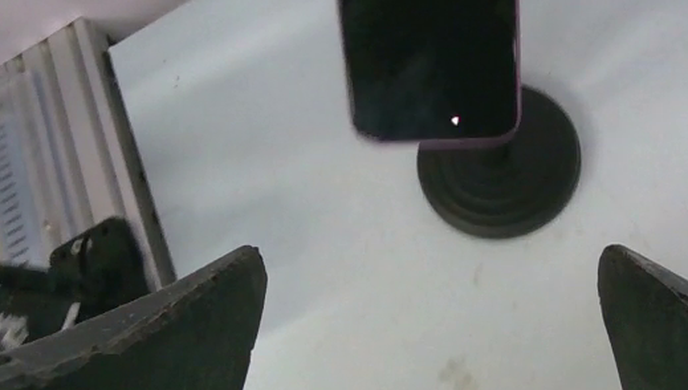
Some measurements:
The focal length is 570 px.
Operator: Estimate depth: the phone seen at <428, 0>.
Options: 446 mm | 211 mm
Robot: 211 mm
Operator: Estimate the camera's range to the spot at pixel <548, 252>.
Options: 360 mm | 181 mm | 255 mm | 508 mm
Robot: 360 mm
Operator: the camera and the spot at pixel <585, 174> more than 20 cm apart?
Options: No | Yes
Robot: Yes
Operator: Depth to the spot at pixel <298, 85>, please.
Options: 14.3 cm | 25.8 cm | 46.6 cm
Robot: 46.6 cm
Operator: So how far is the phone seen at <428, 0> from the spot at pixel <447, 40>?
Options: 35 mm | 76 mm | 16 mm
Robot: 16 mm
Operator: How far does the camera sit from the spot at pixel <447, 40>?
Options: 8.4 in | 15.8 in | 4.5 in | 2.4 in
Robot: 8.4 in
